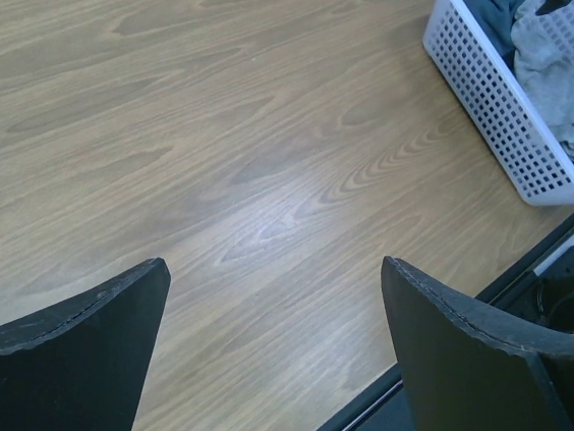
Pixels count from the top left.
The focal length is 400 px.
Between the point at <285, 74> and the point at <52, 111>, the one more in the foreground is the point at <52, 111>.
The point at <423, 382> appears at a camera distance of 10 centimeters.
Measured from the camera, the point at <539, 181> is 47 centimeters away.
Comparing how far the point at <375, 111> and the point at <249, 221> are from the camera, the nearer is the point at <249, 221>.
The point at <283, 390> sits 37 centimeters from the camera.
